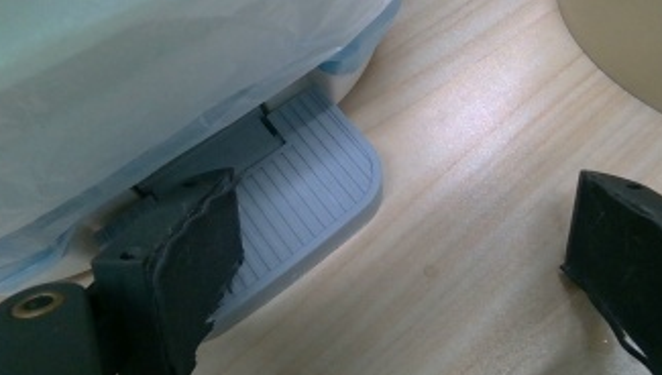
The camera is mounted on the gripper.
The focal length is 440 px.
Compare the point at <159, 131> with the ribbed grey pedal seen at <294, 204>: which one is closer to the camera?
A) the ribbed grey pedal seen at <294, 204> B) the point at <159, 131>
B
Determine the distance from the ribbed grey pedal seen at <294, 204> to the point at <257, 51>.
A) 15.5 centimetres B) 8.8 centimetres C) 5.0 centimetres
C
Which one's further back, the point at <257, 51> or the point at <583, 125>?
A) the point at <257, 51> B) the point at <583, 125>
B
What distance is the point at <269, 166> from the camera at?
A) 6.7 centimetres B) 3.4 centimetres C) 13.3 centimetres
C
How far away does the point at <74, 90> sit from the point where this was shot?
A) 10.9 centimetres B) 7.5 centimetres C) 5.2 centimetres D) 15.8 centimetres
B
The point at <512, 331> closer than the point at <493, 109>?
A) Yes B) No
A
